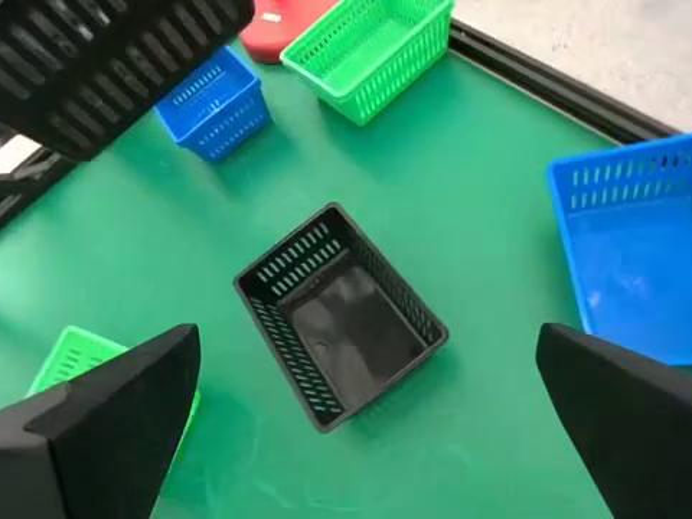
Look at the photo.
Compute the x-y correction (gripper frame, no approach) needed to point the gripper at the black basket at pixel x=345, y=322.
0.3 in right / 5.1 in down

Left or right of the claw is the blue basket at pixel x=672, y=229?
right

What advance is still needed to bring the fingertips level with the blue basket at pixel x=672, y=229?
9.1 in

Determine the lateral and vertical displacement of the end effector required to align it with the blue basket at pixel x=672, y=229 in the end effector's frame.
9.6 in right / 1.6 in down

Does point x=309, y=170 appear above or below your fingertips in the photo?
above

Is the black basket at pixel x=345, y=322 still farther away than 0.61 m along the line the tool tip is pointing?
no

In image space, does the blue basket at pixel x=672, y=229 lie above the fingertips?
yes

